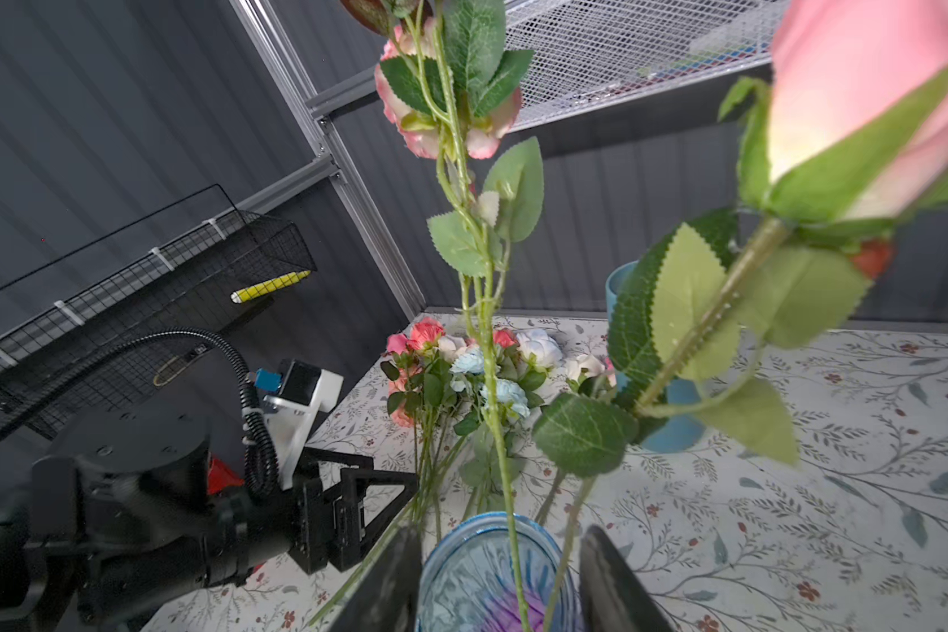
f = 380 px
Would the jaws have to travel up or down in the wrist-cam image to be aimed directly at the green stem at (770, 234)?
up

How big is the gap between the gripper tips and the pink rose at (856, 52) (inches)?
5.0 in

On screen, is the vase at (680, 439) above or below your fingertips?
above

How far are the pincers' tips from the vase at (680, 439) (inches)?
16.6 in

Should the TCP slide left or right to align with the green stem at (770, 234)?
right

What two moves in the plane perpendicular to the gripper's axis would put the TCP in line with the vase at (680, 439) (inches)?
8.6 in to the right, 8.8 in down

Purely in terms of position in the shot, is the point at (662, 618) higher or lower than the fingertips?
lower

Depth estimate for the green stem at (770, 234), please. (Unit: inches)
4.1 in

